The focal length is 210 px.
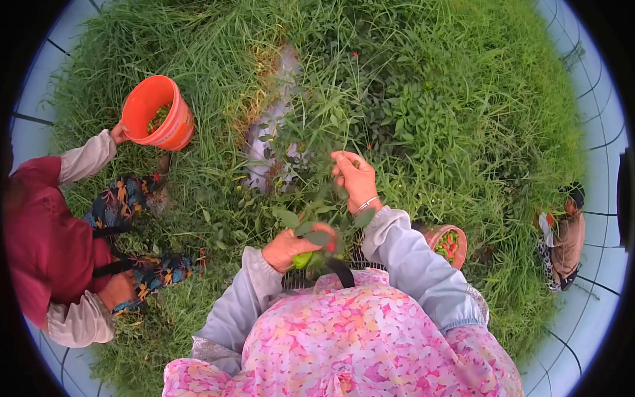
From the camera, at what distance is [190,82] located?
83.7cm

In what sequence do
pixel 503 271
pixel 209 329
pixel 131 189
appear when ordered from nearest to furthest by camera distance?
pixel 209 329, pixel 131 189, pixel 503 271

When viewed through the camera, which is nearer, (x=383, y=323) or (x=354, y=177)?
(x=383, y=323)

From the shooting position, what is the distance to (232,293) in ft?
1.002

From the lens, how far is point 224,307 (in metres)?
0.287

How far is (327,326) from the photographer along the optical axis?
0.216 m

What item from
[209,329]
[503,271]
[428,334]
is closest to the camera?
[428,334]

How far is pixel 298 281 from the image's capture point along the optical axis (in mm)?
561

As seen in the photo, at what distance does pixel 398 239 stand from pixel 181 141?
1.032 m

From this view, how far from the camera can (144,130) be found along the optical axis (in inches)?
29.16

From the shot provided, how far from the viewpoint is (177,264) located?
799 millimetres

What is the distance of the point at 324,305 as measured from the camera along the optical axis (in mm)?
252

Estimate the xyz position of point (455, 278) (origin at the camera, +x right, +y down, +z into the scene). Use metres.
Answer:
(0.201, 0.117, 0.237)

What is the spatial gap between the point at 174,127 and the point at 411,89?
1.016 m

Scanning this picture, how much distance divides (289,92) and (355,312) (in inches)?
43.58

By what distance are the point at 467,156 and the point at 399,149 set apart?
35.3cm

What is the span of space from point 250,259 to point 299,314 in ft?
0.457

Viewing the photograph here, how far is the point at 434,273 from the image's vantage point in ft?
0.851

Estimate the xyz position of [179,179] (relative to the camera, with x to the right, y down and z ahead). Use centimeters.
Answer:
(-81.7, -11.1, 102.5)

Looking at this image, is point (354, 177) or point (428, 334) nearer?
point (428, 334)

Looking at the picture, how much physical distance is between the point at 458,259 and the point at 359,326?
1.058m

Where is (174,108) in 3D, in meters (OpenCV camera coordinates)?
(-0.570, -0.360, 0.624)

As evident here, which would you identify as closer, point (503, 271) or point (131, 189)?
point (131, 189)
